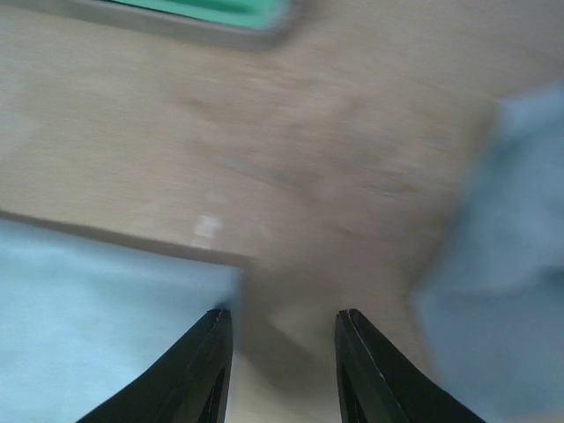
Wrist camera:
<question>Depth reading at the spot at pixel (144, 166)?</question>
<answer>Roughly 3.9 in</answer>
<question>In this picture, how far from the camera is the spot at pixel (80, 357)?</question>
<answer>Roughly 4.2 in</answer>
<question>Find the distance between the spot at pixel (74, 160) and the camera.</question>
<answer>Roughly 4.0 in</answer>
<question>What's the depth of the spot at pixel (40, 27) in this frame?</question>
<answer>Roughly 3.8 in</answer>
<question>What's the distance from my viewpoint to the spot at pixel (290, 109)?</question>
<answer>Roughly 3.6 in</answer>
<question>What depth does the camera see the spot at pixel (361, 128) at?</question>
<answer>Roughly 3.6 in</answer>
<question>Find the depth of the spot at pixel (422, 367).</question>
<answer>Roughly 3.7 in</answer>
